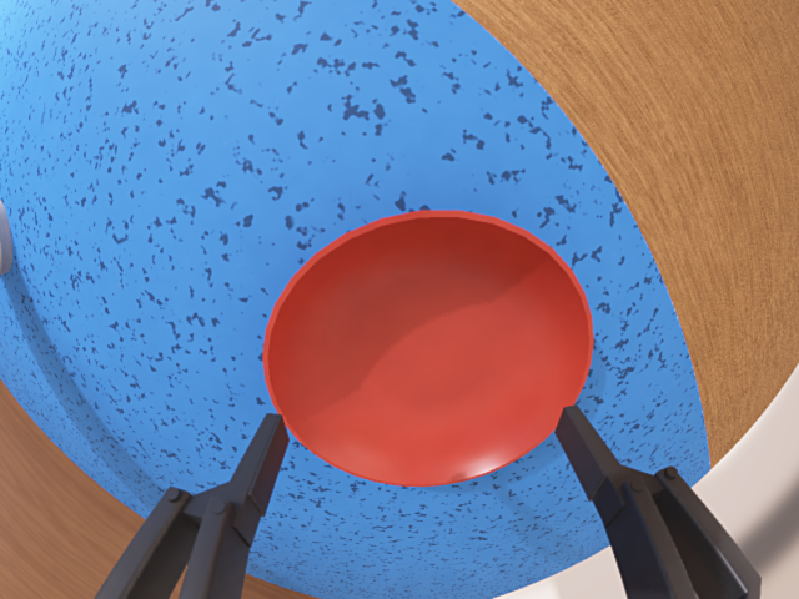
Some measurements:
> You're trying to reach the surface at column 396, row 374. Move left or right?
left
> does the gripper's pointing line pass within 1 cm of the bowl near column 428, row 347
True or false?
false
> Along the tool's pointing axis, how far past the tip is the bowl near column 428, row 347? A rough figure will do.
9 cm
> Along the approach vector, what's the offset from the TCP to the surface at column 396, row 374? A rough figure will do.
9 cm
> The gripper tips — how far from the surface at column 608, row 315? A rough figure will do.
17 cm
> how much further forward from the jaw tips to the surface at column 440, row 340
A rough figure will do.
9 cm
